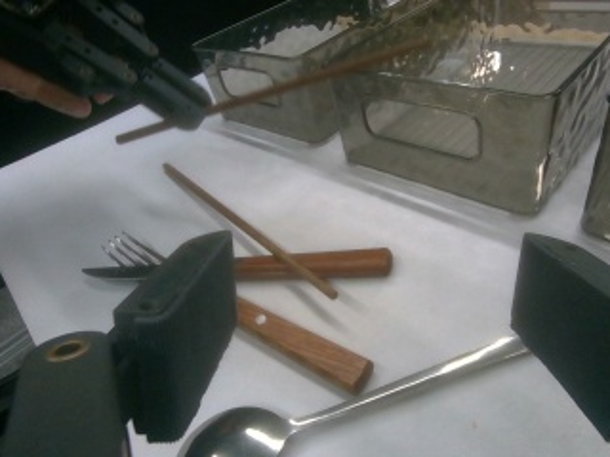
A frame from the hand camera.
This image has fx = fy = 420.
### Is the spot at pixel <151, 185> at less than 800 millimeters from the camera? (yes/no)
yes

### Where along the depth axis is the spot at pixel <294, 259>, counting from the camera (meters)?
About 0.238 meters from the camera.

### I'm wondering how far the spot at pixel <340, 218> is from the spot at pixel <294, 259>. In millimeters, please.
Around 55 millimeters, point to point.

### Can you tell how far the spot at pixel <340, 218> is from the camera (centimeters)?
It's about 27.6 centimeters away.

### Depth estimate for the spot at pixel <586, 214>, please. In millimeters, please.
Roughly 205 millimeters from the viewpoint.

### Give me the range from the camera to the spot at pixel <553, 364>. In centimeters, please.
I'd say 8.0 centimeters.

